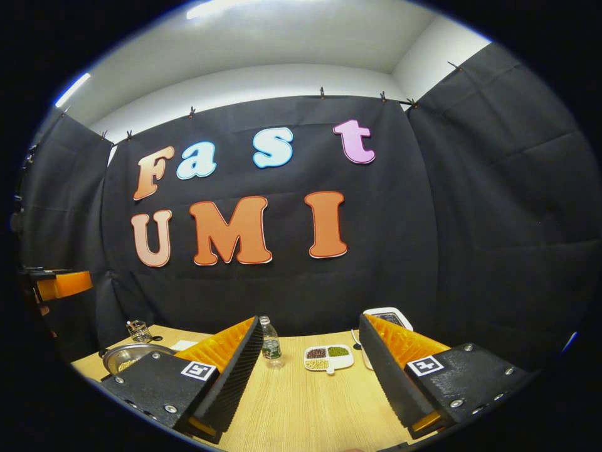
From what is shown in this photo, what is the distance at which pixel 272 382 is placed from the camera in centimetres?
40.8

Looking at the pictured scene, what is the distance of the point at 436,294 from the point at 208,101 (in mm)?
1881

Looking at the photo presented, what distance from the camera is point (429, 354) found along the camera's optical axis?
0.06 metres

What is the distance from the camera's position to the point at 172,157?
0.83 meters

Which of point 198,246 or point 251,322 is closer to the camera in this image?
point 251,322

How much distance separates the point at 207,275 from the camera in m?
0.80

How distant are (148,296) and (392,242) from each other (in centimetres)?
127.9

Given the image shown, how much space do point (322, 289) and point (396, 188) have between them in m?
0.65

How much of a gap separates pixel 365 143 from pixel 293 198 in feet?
1.68

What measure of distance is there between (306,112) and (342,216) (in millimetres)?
660

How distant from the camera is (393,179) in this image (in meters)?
0.90

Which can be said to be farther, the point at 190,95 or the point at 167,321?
the point at 190,95

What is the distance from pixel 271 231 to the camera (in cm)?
83.0

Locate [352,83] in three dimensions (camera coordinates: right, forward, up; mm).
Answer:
(368, 1090, 1202)

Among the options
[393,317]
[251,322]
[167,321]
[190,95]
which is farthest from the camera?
[190,95]

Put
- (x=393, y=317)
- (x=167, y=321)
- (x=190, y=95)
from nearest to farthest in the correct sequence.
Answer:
1. (x=393, y=317)
2. (x=167, y=321)
3. (x=190, y=95)

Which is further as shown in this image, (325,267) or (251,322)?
(325,267)

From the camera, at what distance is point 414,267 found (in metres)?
0.84

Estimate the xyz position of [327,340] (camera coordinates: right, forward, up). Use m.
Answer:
(0.098, 0.643, -0.490)

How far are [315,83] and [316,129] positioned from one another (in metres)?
0.59

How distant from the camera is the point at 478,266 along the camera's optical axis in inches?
23.52

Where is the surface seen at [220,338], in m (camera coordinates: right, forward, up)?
(-0.050, 0.097, -0.076)

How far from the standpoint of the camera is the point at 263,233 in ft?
2.72
